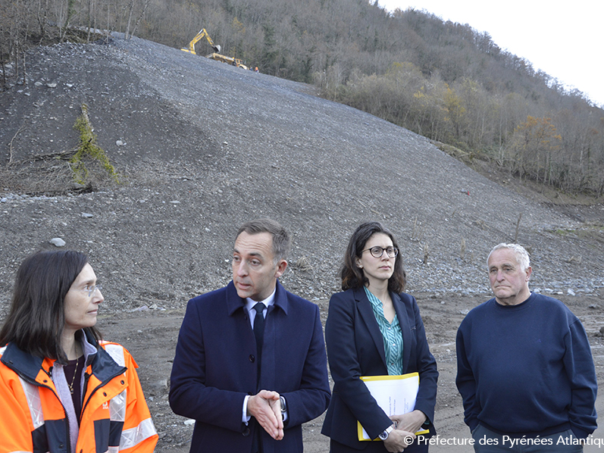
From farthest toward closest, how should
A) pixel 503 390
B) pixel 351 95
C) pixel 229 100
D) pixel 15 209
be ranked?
pixel 351 95, pixel 229 100, pixel 15 209, pixel 503 390

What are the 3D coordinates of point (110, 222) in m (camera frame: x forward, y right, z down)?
(10.31, -4.41, -0.10)

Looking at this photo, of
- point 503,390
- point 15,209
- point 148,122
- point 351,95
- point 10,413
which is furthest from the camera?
point 351,95

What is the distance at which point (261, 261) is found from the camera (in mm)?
2586

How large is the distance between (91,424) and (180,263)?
8029 mm

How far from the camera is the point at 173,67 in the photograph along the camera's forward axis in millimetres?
23146

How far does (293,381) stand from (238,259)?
0.75m

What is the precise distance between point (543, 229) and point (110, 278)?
62.5 ft

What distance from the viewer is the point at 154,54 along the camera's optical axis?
2420 cm

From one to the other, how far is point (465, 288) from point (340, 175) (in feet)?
23.5

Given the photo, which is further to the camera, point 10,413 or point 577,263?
point 577,263

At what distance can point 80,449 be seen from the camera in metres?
1.97

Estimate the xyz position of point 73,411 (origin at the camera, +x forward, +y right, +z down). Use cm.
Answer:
(201, -103, 83)

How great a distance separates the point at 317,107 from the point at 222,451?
2552 centimetres

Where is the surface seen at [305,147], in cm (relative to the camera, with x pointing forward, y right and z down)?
(1910, 12, -335)

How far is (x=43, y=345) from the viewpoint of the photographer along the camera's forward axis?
200cm

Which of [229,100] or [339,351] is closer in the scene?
[339,351]

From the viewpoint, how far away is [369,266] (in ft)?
10.1

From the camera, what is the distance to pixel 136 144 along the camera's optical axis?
14.5m

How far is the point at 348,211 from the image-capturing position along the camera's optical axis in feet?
48.8

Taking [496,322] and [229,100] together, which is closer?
[496,322]

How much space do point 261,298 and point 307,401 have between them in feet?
2.03

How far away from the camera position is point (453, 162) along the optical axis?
2669 cm
